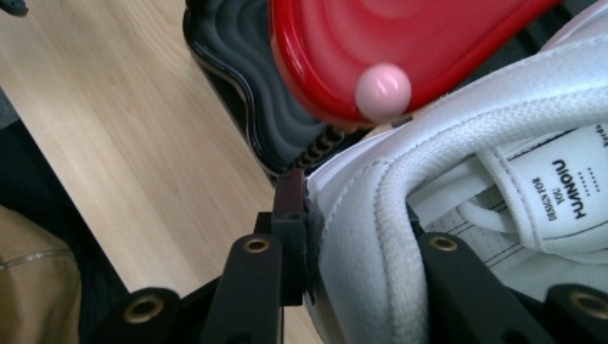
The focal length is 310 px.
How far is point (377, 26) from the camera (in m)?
0.200
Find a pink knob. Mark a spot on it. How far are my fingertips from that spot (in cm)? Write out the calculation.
Where the fingertips would meet: at (328, 190), depth ≈ 11.2 cm
Pink knob: at (383, 89), depth ≈ 16.7 cm
Forward = object depth - fingertip depth = 16.7 - 11.2 = 5.5 cm
Right of the fingertips ≈ 3.4 cm
Down from the fingertips ≈ -5.1 cm
Total distance = sqrt(forward^2 + right^2 + down^2) = sqrt(5.5^2 + 3.4^2 + (-5.1)^2) = 8.2 cm
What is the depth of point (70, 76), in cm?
45.5
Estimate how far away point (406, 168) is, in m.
0.081
